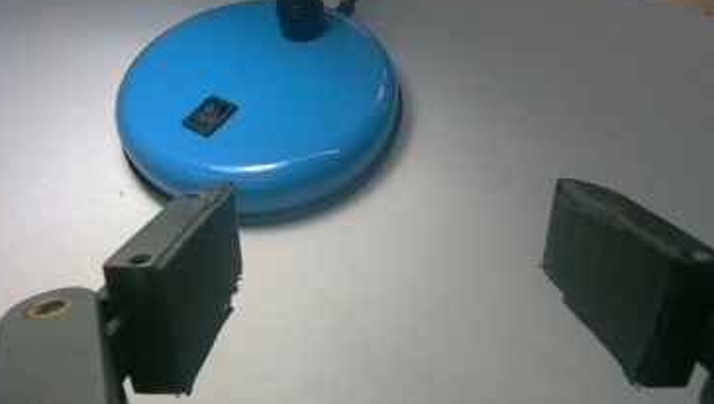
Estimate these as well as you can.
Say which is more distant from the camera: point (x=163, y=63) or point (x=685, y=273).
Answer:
point (x=163, y=63)
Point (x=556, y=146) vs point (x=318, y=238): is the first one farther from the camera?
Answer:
yes
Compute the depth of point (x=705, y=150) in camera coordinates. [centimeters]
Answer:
approximately 21.3 centimeters
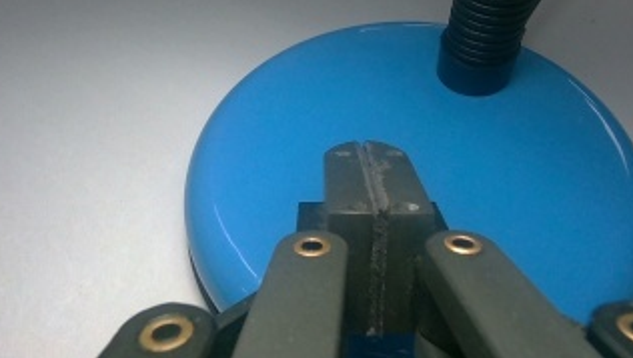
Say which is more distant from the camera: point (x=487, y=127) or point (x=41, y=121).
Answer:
point (x=41, y=121)
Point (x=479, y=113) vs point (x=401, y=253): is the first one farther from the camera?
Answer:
yes
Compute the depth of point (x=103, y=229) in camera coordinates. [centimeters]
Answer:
approximately 14.8 centimeters
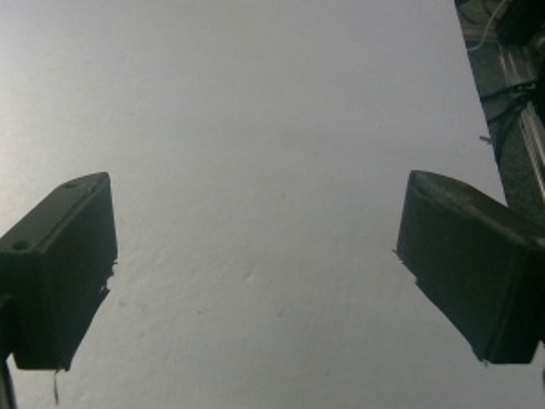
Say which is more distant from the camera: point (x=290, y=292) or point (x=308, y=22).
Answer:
point (x=308, y=22)
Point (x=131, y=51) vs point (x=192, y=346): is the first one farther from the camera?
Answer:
yes
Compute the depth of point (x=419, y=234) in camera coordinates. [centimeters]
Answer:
approximately 9.5 centimeters
